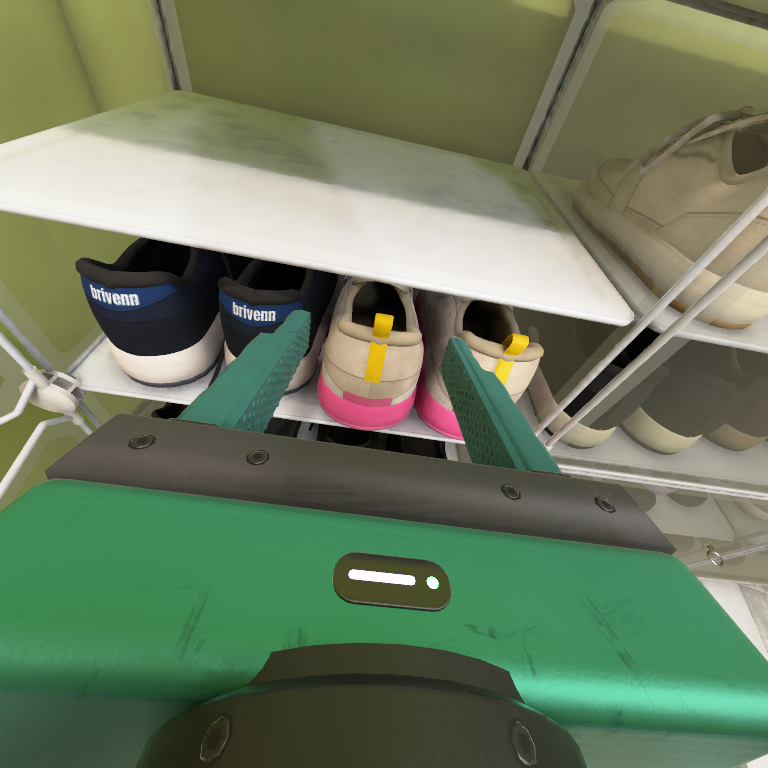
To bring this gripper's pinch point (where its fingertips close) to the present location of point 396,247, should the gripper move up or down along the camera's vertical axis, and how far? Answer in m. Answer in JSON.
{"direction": "up", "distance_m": 0.064}

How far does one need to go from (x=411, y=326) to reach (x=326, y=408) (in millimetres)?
109

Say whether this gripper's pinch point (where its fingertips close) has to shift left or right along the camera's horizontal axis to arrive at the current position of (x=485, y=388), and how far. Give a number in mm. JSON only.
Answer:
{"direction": "right", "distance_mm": 50}

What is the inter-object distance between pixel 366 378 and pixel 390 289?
0.218 metres

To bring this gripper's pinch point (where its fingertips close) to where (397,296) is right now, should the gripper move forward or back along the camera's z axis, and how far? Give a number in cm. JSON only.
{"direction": "forward", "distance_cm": 21.5}

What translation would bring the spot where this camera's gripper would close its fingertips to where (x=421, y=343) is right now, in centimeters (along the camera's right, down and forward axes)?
(3.3, -0.5, 4.7)

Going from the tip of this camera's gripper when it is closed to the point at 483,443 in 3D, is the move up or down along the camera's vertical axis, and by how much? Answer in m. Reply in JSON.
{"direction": "down", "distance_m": 0.051}

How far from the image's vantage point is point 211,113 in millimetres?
335

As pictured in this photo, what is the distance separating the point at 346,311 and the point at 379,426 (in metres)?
0.108

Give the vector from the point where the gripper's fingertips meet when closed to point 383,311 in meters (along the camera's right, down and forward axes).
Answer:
(0.003, -0.061, 0.186)

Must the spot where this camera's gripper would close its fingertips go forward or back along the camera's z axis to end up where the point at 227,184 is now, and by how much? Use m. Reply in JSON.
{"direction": "forward", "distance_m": 0.025}

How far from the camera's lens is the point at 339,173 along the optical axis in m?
0.285

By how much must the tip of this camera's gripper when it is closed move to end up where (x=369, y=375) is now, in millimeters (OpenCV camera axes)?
(-7, 20, 40)

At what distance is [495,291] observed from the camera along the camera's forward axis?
0.650 ft

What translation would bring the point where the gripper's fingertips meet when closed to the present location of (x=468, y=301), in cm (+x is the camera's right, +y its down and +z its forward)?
(8.4, -5.1, 9.9)

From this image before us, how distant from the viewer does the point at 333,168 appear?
29.1 cm

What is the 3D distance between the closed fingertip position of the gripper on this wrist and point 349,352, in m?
0.043

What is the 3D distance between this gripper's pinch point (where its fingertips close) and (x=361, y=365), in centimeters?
4.3

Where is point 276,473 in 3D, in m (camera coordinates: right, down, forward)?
(-0.023, 0.019, 0.068)

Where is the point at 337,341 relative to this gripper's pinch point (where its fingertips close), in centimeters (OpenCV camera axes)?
(-3.2, -0.6, 3.9)
